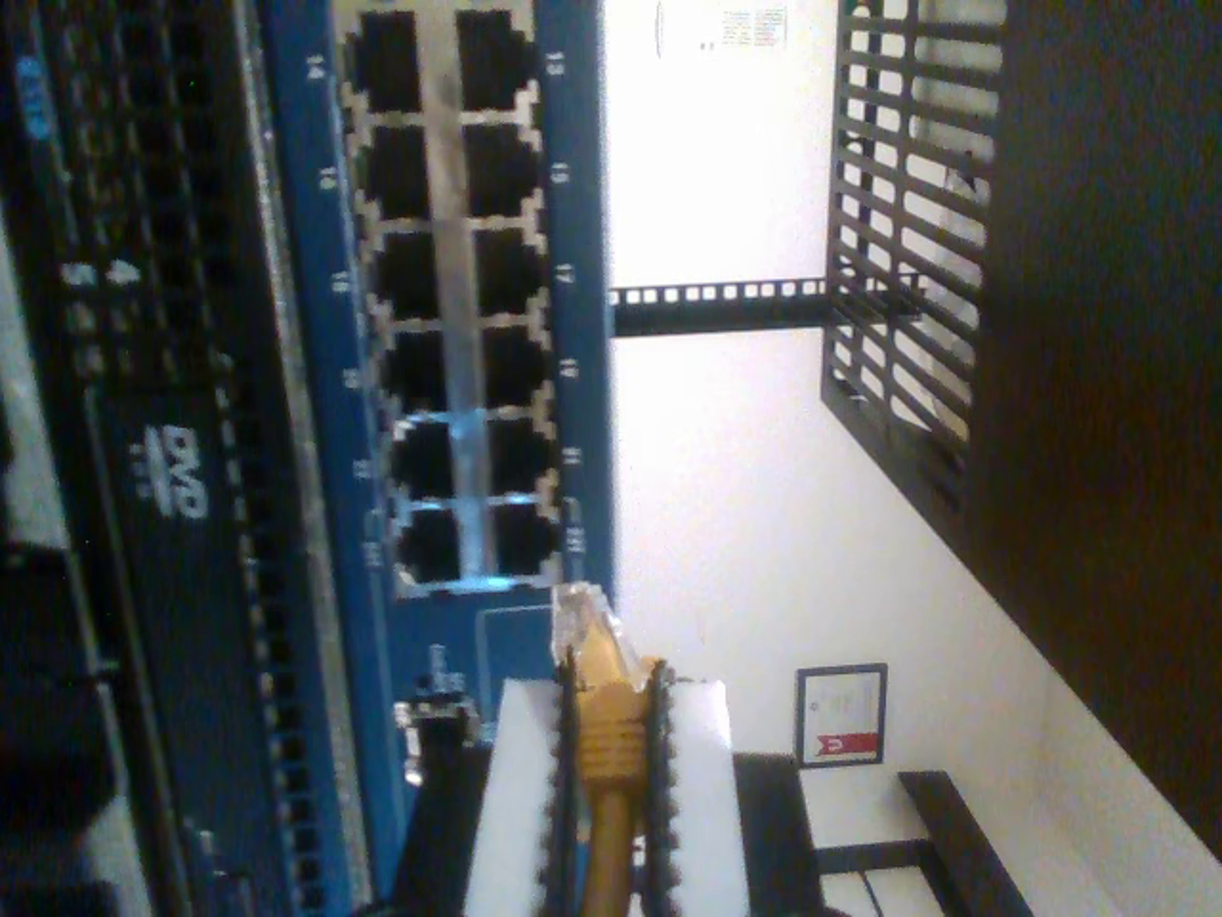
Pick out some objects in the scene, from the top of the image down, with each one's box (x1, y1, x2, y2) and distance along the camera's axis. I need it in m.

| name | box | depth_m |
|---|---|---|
| black slatted panel | [823, 0, 1004, 525] | 0.446 |
| dark wooden cabinet | [823, 0, 1222, 854] | 0.360 |
| black server | [2, 0, 342, 915] | 0.145 |
| blue network switch | [260, 0, 613, 900] | 0.158 |
| framed certificate | [794, 663, 888, 768] | 2.930 |

